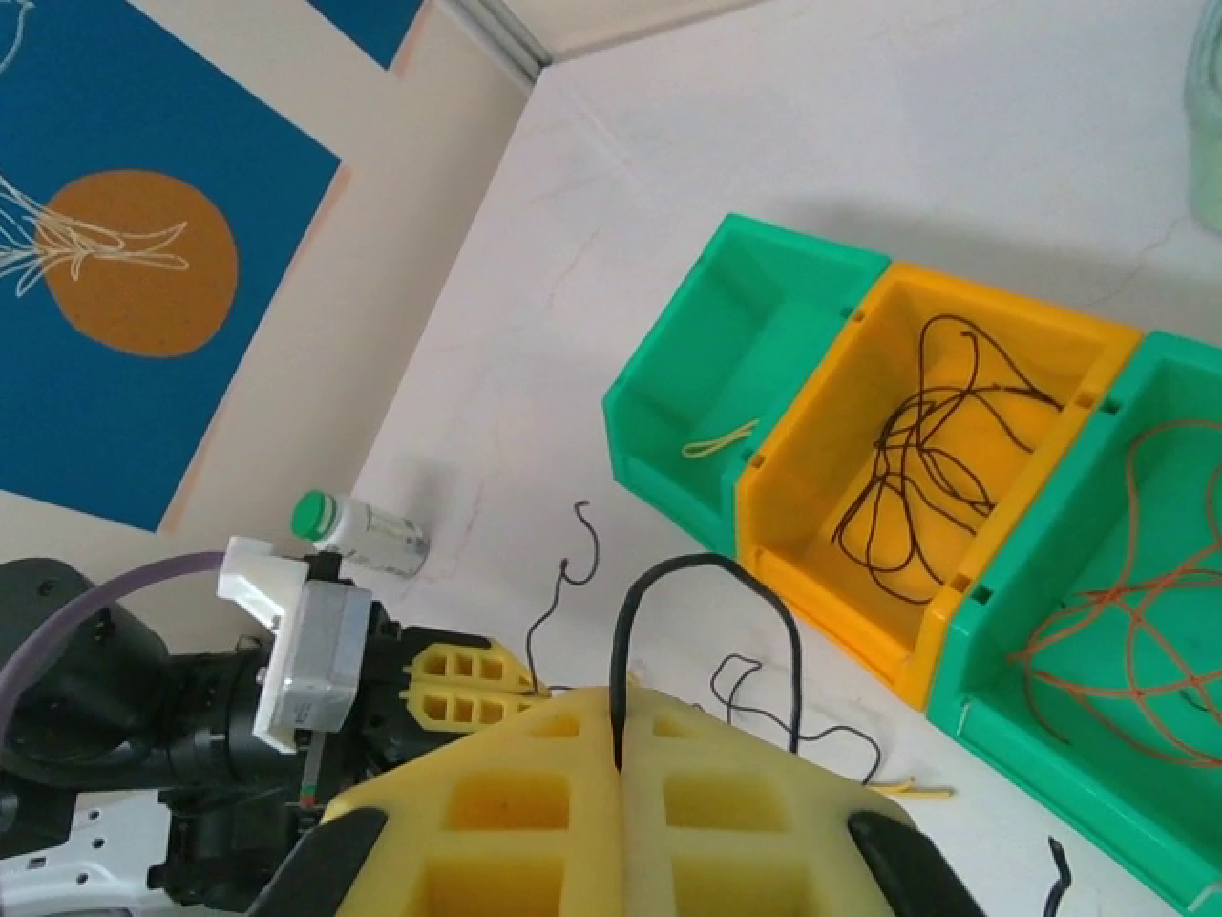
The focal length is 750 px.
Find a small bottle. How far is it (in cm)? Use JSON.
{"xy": [363, 533], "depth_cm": 59.9}
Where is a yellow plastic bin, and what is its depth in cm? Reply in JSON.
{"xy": [951, 392], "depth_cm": 40.9}
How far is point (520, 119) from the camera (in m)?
0.835
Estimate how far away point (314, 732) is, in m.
0.286
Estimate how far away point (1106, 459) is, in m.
0.293
